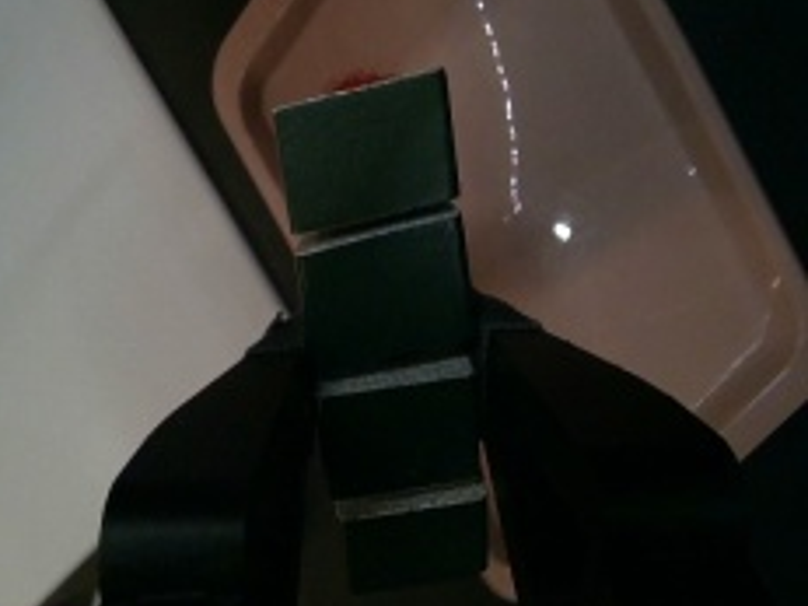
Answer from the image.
versus the pink tray at <610, 92>, the sushi roll in camera depth: closer
In the image, the sushi roll is, relative to the pink tray at <610, 92>, on the left.
Along the image's vertical axis, the sushi roll is displaced from the pink tray at <610, 92> in this direction: down.
